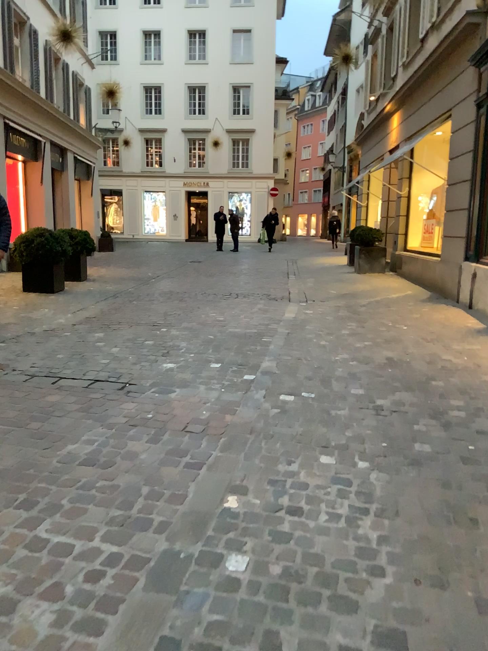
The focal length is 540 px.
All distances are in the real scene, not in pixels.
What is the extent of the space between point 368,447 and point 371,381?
4.01 feet

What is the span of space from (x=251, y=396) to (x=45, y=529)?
1.80 meters

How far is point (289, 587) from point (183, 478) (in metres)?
0.85

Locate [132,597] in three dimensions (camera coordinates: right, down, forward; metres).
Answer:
(-0.36, 0.91, 1.75)

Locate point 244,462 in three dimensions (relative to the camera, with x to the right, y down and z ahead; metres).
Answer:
(0.01, 0.73, 2.72)

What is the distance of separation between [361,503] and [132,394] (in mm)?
1797

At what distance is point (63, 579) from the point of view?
1.83 metres

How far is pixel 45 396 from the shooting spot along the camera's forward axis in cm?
353

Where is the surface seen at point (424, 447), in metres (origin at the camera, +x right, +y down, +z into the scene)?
(0.99, 0.70, 2.94)

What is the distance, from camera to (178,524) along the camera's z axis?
2172 millimetres

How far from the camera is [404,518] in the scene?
89.1 inches

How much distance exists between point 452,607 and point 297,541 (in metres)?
0.58

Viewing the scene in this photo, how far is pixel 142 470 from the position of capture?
2.59m

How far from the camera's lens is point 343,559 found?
1.99m

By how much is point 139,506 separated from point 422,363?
3.08 meters

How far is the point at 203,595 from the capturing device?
1.78 metres

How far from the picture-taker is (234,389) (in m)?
3.81

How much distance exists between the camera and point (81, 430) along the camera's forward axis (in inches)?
119
